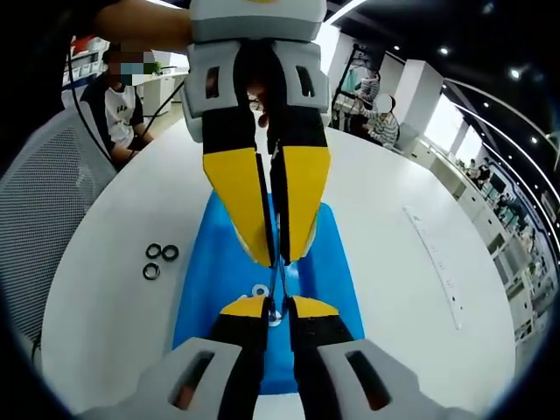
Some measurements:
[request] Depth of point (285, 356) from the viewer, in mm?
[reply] roughly 120 mm
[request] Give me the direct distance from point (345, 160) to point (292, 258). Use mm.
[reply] roughly 431 mm
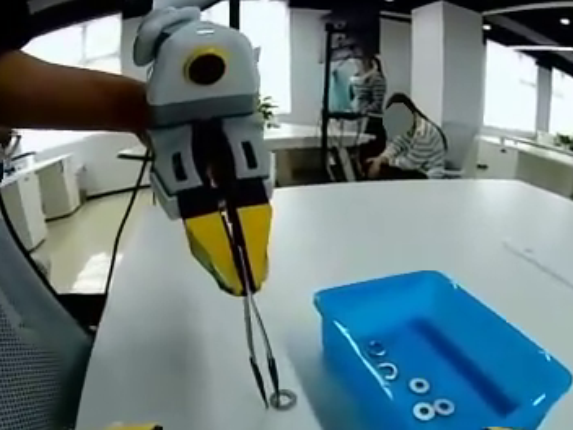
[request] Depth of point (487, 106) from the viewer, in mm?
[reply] roughly 4384 mm
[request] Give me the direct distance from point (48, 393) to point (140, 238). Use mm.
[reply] roughly 363 mm
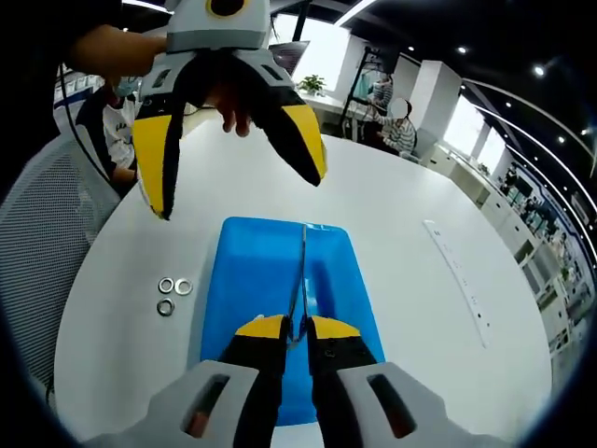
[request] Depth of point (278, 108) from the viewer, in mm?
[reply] roughly 94 mm
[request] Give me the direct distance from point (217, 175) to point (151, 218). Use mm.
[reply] roughly 146 mm
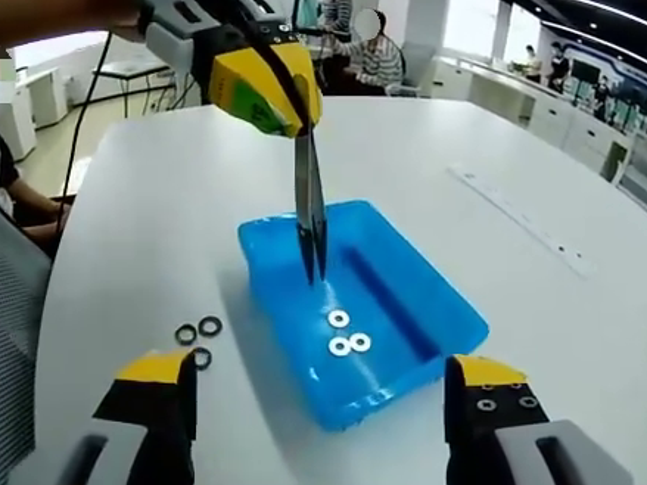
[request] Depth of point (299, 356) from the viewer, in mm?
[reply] roughly 173 mm
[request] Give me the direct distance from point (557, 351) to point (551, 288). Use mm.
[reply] roughly 92 mm
